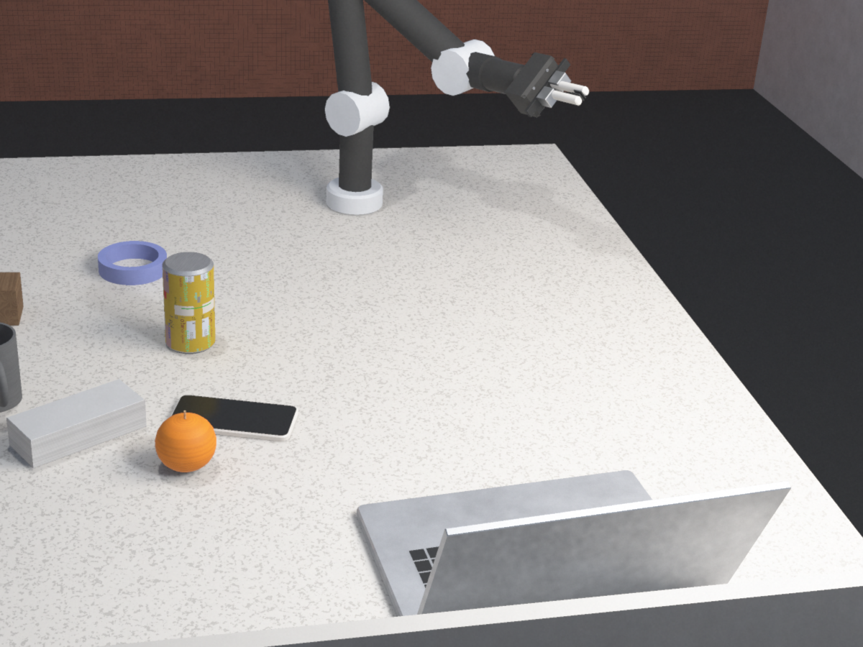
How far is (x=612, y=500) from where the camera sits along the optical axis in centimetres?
155.2

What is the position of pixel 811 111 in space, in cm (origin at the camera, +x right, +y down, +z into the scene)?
(146.6, -82.0, 528.1)

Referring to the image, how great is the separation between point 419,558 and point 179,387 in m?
0.458

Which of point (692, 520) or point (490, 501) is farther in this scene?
point (490, 501)

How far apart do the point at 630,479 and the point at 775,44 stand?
4327 millimetres

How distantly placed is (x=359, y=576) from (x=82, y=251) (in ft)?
2.814

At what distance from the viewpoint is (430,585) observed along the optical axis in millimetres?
1242

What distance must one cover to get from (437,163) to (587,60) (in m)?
3.256

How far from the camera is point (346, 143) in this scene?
2.189 m

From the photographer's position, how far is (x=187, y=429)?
5.063 feet

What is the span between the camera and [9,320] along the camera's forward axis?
184.5 centimetres

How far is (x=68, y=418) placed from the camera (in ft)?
5.216

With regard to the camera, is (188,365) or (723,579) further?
(188,365)

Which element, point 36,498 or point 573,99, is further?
point 573,99

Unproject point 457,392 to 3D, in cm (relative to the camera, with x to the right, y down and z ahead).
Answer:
(3.3, 8.8, 176.3)

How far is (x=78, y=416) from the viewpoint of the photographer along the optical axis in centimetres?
159.4

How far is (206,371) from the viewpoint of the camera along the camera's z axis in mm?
1774
